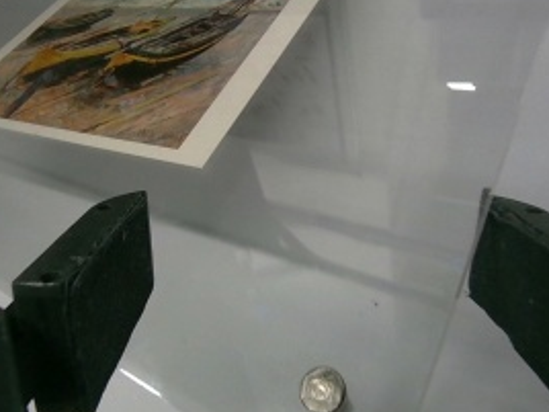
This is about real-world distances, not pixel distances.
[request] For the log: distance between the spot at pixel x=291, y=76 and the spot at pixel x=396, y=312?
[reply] 4.4 inches.
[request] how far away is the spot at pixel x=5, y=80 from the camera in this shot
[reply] 8.3 inches.
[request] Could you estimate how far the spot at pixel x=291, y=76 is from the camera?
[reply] 7.8 inches.
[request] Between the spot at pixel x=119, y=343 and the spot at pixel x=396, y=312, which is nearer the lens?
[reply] The spot at pixel x=119, y=343.
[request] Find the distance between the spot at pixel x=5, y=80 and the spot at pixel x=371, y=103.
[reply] 6.8 inches.
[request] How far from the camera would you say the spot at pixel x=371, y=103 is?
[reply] 6.9 inches.
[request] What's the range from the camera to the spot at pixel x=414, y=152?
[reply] 6.2 inches.
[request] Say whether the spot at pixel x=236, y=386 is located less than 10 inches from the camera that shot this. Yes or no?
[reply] Yes.
